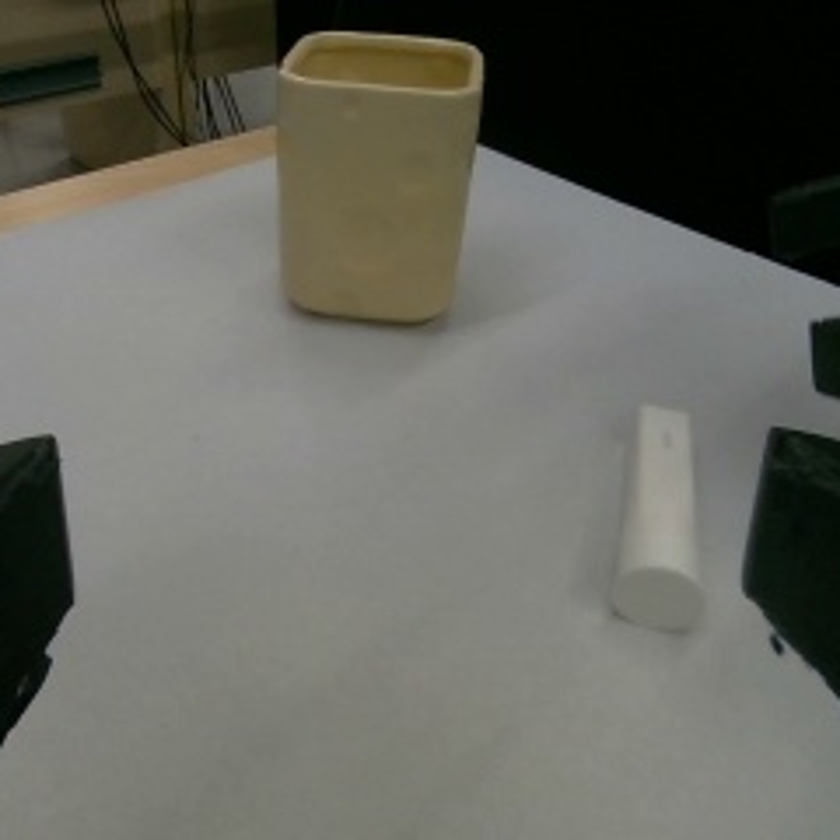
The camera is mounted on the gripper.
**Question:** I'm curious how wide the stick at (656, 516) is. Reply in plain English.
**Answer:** 0.9 inches wide.

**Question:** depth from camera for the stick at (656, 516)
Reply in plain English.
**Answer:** About 9.5 inches.

